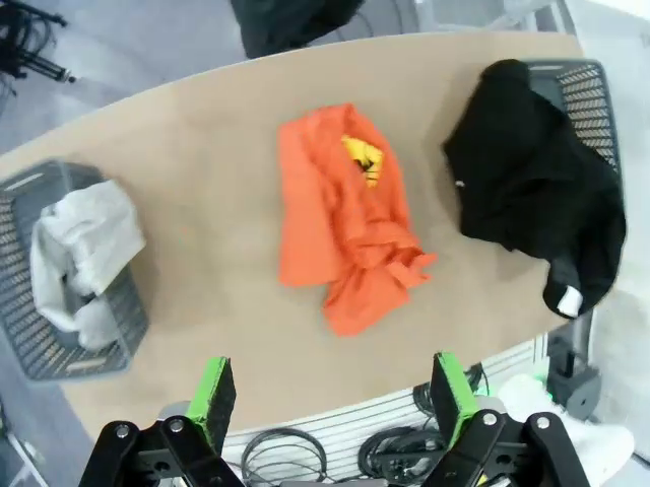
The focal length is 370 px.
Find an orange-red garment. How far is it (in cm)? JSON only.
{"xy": [350, 218], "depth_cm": 48.6}
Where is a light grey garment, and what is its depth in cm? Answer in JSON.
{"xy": [85, 254], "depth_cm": 38.5}
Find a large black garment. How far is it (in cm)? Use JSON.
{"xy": [528, 182], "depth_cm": 45.0}
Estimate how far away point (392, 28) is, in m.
1.329
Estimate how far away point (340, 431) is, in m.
0.801
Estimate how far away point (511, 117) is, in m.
0.427
